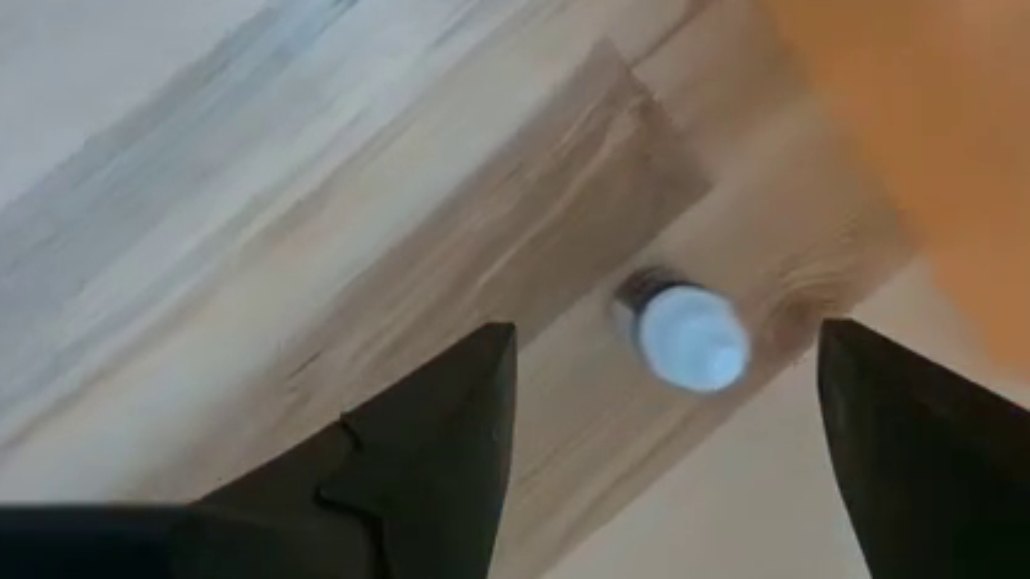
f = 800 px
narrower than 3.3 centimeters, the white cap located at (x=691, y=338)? yes
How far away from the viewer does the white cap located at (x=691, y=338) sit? 5.4 inches
